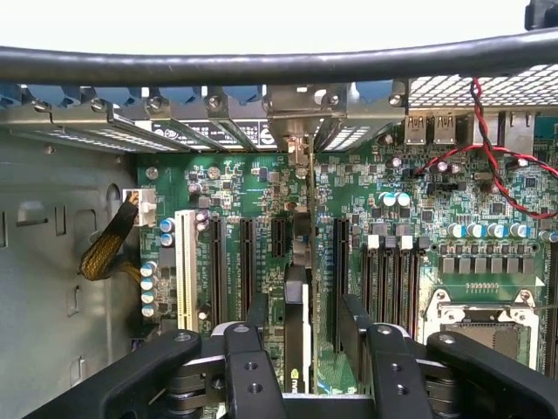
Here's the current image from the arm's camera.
So how far is the motherboard @ (366, 201) from point (112, 246)?
15.3 cm
So how far is point (208, 302) from point (278, 397)?
16.7 cm
So how far is point (549, 110) from point (478, 350)?
16.6 cm
So how far is point (278, 146) from point (236, 285)?
9.7 cm
what is distance of point (278, 146) to the camera
20.0 cm
